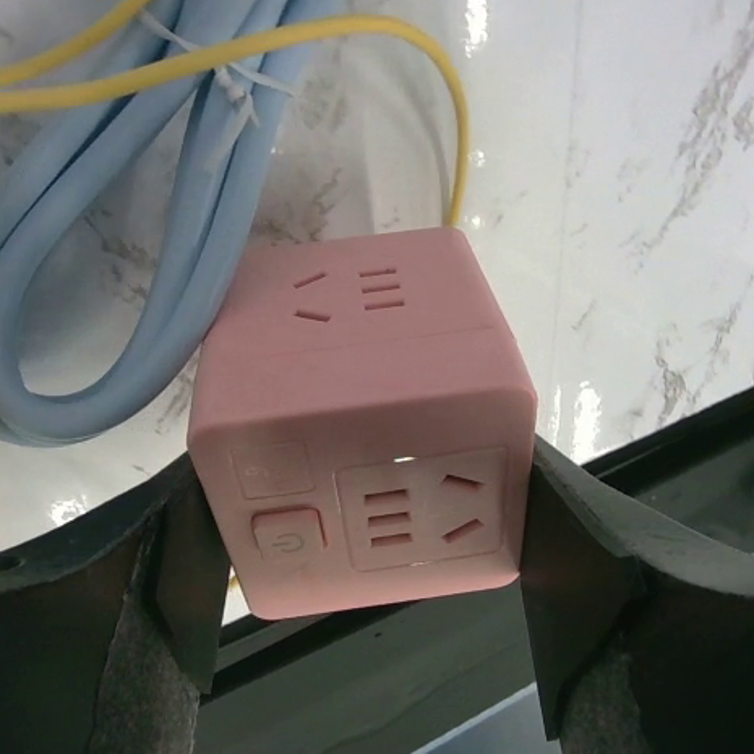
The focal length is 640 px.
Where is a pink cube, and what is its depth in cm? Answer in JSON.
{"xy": [365, 406], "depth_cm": 10.4}
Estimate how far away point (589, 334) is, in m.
0.243
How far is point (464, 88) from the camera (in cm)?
17.1
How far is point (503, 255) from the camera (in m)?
0.205
